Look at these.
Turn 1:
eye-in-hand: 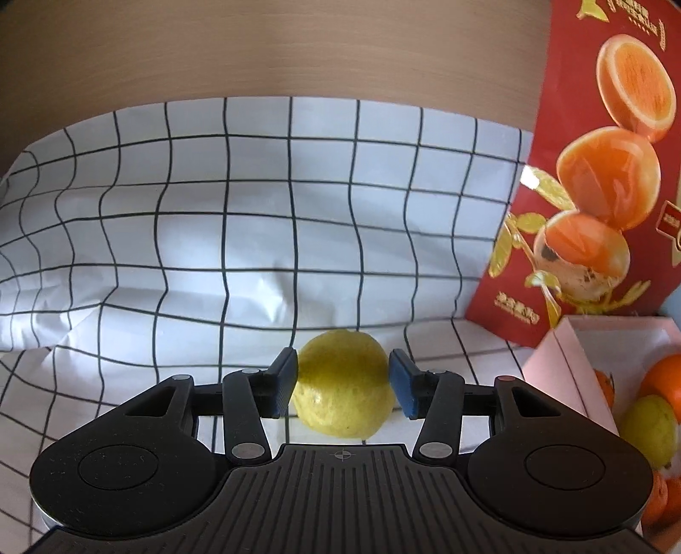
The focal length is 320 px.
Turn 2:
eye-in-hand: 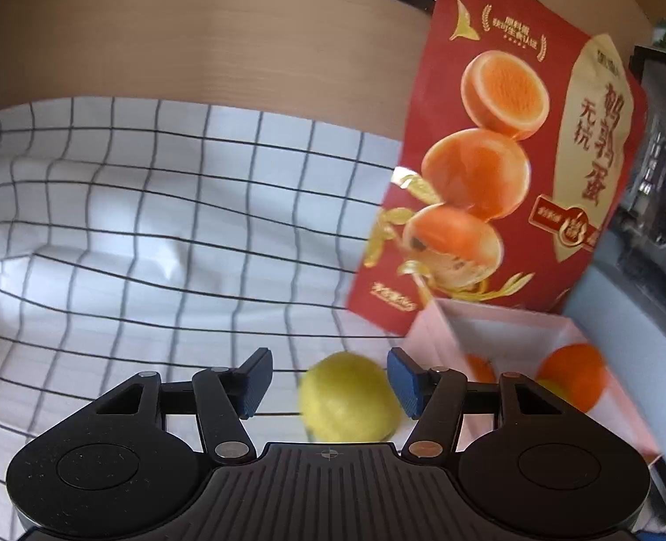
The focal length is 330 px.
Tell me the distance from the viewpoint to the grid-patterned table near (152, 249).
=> 0.223 m
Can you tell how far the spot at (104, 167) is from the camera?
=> 0.226 m
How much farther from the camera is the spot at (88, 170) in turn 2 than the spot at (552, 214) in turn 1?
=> 0.029 m
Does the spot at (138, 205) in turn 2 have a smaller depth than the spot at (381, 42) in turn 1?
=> no
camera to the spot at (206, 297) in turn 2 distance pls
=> 0.246 m
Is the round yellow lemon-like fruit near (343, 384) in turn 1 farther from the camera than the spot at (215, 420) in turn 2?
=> yes
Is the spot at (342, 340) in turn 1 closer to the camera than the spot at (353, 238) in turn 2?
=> yes
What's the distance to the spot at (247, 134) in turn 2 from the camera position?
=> 0.264 m
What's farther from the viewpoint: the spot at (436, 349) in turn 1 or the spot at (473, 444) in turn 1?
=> the spot at (436, 349) in turn 1
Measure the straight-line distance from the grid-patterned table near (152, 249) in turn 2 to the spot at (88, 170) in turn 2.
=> 0.098 m
